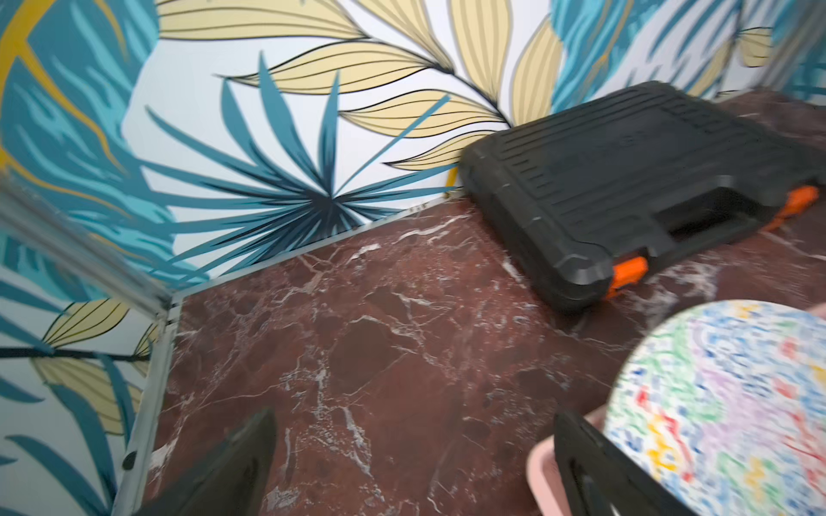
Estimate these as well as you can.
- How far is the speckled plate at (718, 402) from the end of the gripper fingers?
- About 0.249 meters from the speckled plate at (718, 402).
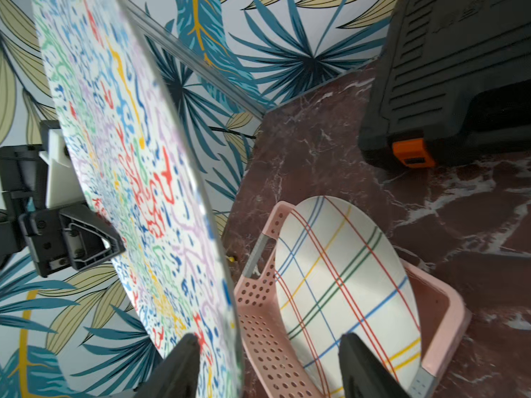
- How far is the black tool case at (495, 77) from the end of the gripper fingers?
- About 0.313 meters from the black tool case at (495, 77).
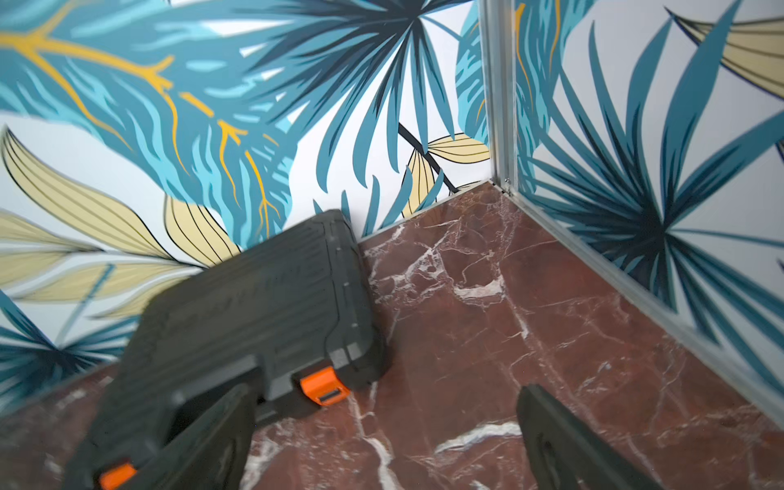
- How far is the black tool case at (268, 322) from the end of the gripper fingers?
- About 0.290 meters from the black tool case at (268, 322).
